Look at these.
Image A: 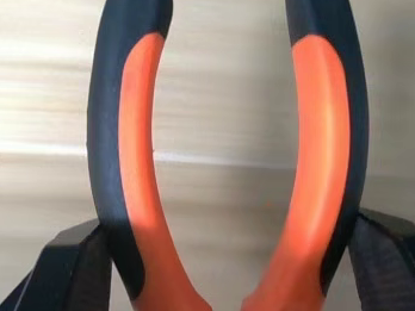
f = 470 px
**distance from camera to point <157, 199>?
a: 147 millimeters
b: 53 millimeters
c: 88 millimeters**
c: 88 millimeters

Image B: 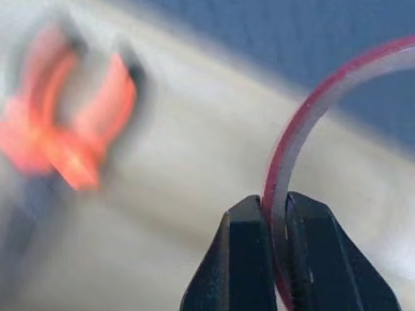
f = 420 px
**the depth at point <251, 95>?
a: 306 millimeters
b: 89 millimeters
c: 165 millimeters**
a: 306 millimeters

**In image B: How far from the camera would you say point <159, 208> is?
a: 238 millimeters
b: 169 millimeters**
a: 238 millimeters

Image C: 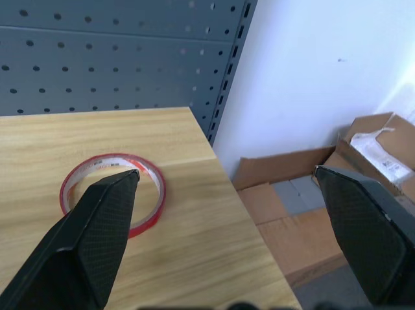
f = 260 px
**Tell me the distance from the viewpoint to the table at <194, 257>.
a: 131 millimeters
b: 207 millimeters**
b: 207 millimeters

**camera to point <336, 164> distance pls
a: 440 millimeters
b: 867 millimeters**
b: 867 millimeters

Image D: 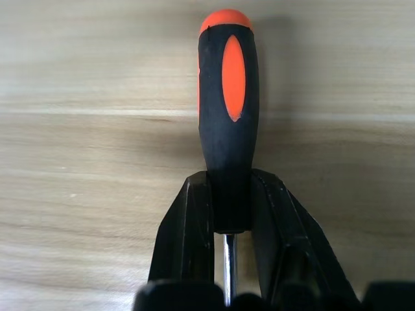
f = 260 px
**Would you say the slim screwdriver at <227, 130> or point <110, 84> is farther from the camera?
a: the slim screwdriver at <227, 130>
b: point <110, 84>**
b: point <110, 84>

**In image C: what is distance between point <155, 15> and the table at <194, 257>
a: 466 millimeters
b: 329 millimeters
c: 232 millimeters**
c: 232 millimeters

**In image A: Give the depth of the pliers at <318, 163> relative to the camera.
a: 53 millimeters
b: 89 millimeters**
b: 89 millimeters

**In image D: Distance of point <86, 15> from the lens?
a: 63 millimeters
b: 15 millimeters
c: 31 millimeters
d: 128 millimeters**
d: 128 millimeters

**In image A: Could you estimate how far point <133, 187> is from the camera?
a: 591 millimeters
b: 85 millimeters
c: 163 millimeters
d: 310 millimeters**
b: 85 millimeters

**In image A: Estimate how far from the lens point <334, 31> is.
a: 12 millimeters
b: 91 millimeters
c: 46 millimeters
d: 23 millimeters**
b: 91 millimeters

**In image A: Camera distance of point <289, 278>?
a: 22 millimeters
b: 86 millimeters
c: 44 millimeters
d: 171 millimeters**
b: 86 millimeters

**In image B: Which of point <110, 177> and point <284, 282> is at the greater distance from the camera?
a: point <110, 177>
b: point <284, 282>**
a: point <110, 177>

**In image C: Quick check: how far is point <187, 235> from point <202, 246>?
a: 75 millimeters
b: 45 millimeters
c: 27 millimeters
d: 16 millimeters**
d: 16 millimeters

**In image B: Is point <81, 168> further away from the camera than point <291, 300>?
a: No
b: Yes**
b: Yes

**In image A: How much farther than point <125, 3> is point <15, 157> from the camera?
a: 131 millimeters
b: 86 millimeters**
b: 86 millimeters

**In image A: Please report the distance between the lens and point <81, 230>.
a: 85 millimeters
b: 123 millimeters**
a: 85 millimeters

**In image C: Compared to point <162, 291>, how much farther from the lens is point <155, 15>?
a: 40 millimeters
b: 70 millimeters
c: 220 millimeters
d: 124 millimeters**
b: 70 millimeters

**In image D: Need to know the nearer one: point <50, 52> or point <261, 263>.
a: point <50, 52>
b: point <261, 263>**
b: point <261, 263>

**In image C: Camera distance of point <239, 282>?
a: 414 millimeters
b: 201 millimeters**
b: 201 millimeters

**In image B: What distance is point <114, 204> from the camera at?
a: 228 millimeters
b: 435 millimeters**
a: 228 millimeters

